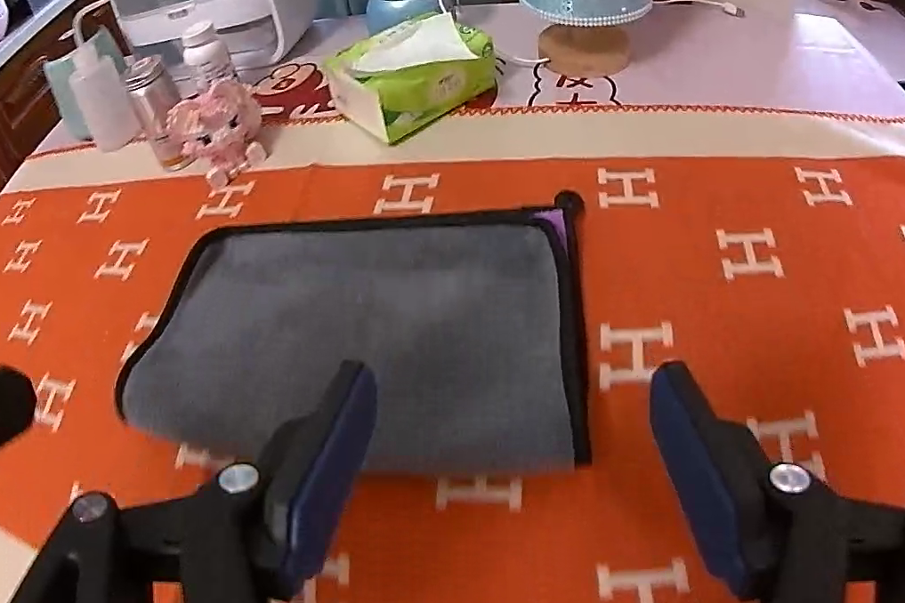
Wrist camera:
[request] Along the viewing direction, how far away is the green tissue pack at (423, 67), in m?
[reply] About 0.447 metres.
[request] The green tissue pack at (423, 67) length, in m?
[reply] 0.156 metres or so.
